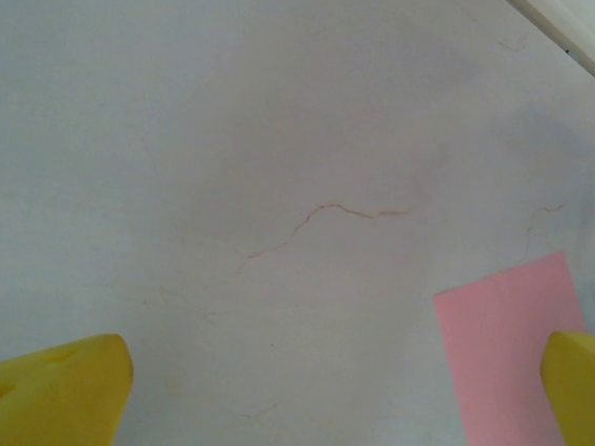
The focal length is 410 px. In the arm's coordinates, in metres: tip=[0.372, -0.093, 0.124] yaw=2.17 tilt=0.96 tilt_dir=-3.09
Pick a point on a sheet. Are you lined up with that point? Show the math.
Sheet: at (510, 359)
Where the gripper would land if lowered vertically: (184, 348)
Gap right in the image ≈ 0.240 m
Gap up in the image ≈ -0.012 m
Image right, in the arm's axes = (cos(yaw), sin(yaw)) = (cos(2.17), sin(2.17)) = (-0.564, 0.826)
Image up, in the arm's axes = (-sin(yaw), cos(yaw)) = (-0.826, -0.564)
Move = gap right × image right + gap up × image up = 0.240 × (-0.564, 0.826) + (-0.012) × (-0.826, -0.564) = (-0.125, 0.205) m
New position = tip + move = (0.372, -0.093) + (-0.125, 0.205) = (0.247, 0.112) m
Distance to move = √((-0.125)² + 0.205²) = 0.240 m
Lined up (within 0.02 m)? 0.240 ≥ 0.02, so no
